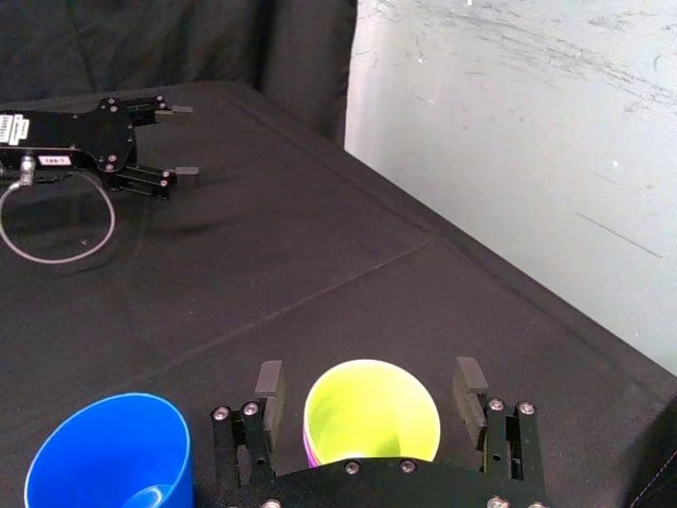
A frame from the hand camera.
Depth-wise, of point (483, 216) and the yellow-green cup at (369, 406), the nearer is the yellow-green cup at (369, 406).
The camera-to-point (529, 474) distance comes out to 13.4 cm.
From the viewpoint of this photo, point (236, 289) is 37.7 cm away.
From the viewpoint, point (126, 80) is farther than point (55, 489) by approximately 53.3 cm.
